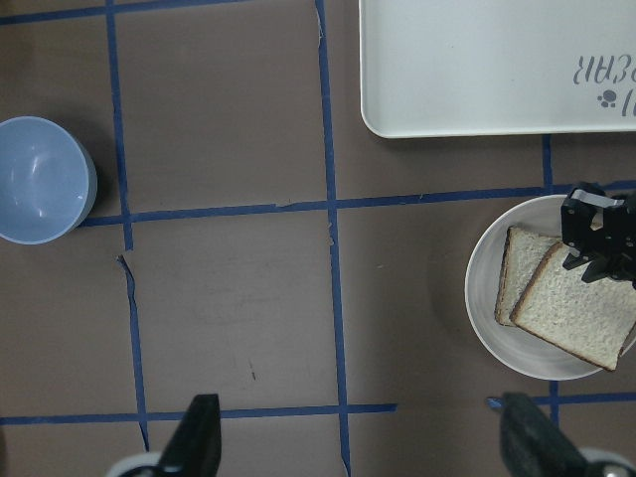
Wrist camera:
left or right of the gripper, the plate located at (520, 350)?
The answer is right.
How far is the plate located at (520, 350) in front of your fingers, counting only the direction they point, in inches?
14 in ahead.
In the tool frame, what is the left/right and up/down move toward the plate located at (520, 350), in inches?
You'd move 8 in right and 4 in down.
